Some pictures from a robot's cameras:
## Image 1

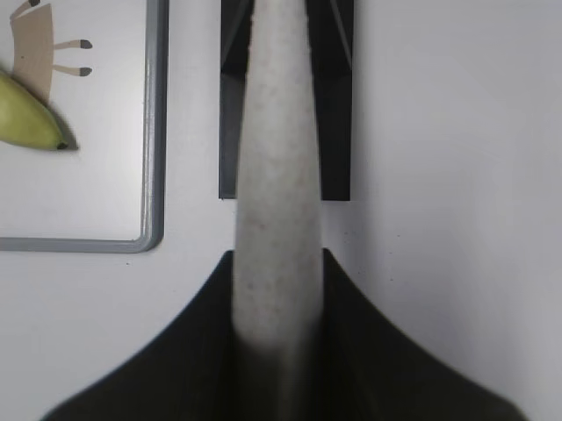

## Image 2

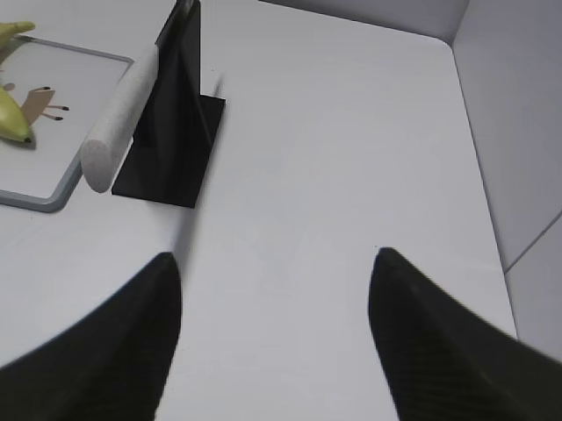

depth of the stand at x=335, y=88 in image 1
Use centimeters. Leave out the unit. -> 25.3
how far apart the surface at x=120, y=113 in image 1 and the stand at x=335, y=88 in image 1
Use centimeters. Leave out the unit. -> 12.7
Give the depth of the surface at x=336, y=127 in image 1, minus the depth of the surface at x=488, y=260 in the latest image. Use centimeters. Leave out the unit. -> -17.0
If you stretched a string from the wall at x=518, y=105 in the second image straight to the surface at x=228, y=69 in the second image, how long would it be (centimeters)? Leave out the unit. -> 33.1
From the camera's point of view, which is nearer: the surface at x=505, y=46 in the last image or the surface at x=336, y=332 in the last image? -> surface at x=336, y=332 in the last image
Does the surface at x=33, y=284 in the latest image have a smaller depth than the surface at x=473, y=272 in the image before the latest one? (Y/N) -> N.
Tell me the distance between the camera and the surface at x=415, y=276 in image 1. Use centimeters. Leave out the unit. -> 26.1
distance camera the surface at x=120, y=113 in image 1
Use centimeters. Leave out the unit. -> 25.2
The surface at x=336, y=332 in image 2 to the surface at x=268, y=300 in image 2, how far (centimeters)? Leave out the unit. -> 6.2
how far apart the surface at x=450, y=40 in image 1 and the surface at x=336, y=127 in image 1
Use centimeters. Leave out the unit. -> 8.5
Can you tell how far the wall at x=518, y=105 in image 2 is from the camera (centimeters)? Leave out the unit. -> 44.8
